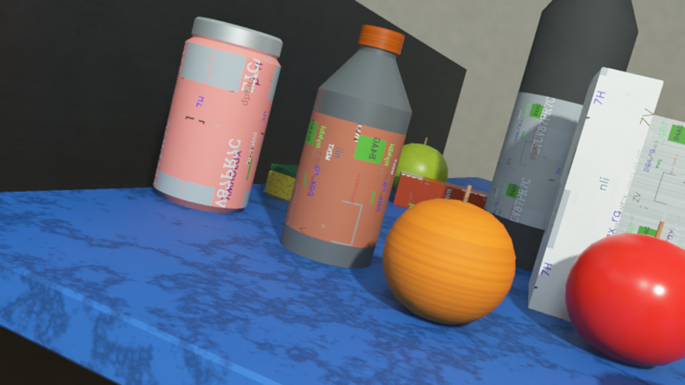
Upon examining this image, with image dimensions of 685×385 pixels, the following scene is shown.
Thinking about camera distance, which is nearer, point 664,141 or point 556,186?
point 556,186

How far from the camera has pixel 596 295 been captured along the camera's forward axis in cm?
39.2

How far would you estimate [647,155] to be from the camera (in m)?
0.767

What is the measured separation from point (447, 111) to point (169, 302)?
1448mm

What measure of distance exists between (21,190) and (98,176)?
0.286 ft

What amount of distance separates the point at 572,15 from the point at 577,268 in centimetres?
28.5

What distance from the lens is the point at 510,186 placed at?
63.5 cm

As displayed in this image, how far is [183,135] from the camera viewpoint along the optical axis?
0.514m

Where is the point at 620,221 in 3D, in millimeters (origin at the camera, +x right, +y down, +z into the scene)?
(312, 33, 778)

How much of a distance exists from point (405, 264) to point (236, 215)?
204mm

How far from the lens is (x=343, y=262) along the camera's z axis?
18.26 inches

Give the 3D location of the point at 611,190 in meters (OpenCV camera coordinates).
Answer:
(0.180, -0.001, 0.464)

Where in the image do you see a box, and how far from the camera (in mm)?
[592, 179], 467 mm

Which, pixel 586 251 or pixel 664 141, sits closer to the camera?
pixel 586 251

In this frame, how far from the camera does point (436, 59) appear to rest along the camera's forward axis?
149.9 centimetres

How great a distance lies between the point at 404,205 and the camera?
83.1 cm

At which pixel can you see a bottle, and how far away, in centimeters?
[350,156], 45.1 centimeters

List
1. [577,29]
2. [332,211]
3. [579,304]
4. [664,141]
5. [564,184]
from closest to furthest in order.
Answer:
[579,304] < [332,211] < [564,184] < [577,29] < [664,141]

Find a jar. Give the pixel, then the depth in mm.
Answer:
(218,117), 508 mm

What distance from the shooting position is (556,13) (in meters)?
0.618
